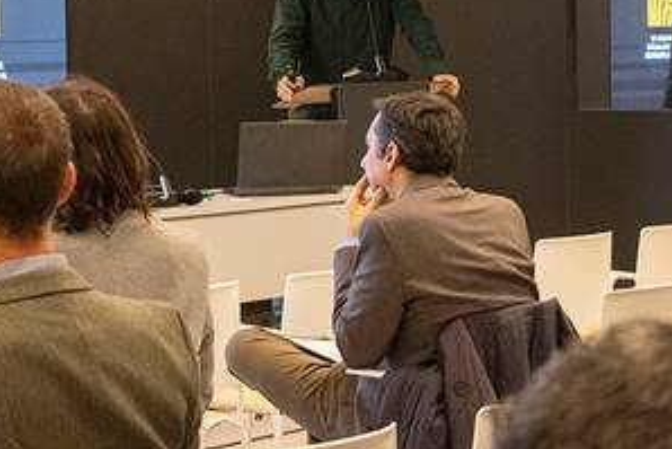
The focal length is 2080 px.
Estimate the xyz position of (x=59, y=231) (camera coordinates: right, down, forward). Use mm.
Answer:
(-639, 16, 4815)

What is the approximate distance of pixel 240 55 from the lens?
12599mm

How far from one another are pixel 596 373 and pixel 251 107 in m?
11.3

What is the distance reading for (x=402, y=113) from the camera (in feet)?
18.9

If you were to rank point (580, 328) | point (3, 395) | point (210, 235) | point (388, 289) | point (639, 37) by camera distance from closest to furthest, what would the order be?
1. point (3, 395)
2. point (388, 289)
3. point (580, 328)
4. point (210, 235)
5. point (639, 37)

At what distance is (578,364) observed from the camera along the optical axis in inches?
56.0

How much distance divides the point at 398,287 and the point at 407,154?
0.44m

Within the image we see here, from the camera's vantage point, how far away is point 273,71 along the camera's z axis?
34.4 ft

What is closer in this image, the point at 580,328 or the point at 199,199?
the point at 580,328

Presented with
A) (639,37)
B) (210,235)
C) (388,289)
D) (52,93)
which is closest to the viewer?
(52,93)

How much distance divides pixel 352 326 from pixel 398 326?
0.12 meters

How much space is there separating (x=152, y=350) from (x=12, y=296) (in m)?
0.26

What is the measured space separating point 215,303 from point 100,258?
1.79 meters

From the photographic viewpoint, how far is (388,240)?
18.0 feet

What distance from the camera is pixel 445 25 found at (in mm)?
12969

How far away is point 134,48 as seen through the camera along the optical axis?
11983mm

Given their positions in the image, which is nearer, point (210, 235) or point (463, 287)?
point (463, 287)

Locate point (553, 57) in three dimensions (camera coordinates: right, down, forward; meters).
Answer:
(1.31, -1.01, 12.58)

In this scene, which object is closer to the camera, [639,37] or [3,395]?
[3,395]

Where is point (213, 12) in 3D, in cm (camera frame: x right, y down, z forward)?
(-73, -126, 1240)

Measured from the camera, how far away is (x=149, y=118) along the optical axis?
476 inches

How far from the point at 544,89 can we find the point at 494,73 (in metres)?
0.36

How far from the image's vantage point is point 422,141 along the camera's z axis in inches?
225
